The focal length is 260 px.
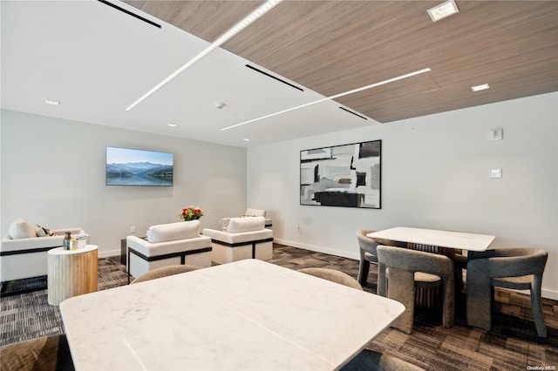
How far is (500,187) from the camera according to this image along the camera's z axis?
3621 millimetres

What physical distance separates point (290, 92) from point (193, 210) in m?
2.84

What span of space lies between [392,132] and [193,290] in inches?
175

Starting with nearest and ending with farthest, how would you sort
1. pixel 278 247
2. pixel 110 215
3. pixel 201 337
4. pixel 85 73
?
pixel 201 337, pixel 85 73, pixel 110 215, pixel 278 247

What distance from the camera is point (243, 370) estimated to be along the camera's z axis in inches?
26.9

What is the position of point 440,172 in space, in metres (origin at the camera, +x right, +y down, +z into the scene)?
(2.54, -0.20, 4.15)

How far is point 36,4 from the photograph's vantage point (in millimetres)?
1816

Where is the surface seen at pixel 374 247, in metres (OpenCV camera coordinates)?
(1.18, 0.77, 3.27)

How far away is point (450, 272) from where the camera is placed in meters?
2.50

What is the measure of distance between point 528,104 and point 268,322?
4.40 meters

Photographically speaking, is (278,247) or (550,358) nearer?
(550,358)

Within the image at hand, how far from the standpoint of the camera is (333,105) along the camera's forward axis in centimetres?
386

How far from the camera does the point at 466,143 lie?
3910 millimetres

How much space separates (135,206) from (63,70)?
331cm

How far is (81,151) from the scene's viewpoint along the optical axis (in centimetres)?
493

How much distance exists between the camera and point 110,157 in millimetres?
5168

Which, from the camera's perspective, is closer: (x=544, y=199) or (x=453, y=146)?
(x=544, y=199)

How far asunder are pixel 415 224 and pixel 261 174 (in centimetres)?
408

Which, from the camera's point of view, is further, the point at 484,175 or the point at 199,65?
the point at 484,175

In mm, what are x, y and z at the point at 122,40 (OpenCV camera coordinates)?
(-1313, -1218, 2221)

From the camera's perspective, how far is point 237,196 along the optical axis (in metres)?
7.43

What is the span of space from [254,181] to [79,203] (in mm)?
3956

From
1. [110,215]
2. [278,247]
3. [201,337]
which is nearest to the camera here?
[201,337]
